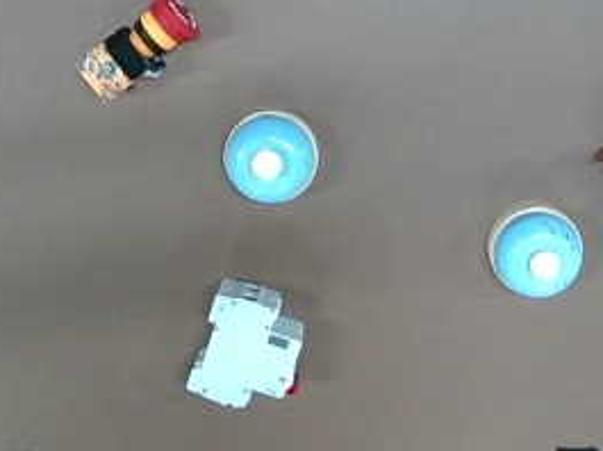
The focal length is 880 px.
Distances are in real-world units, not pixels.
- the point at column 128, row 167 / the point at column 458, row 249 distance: 23.8 centimeters
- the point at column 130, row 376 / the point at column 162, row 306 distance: 6.0 centimeters
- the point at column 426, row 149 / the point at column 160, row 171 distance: 18.5 centimeters
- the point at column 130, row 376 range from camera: 66.1 centimeters
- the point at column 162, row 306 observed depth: 64.5 centimeters
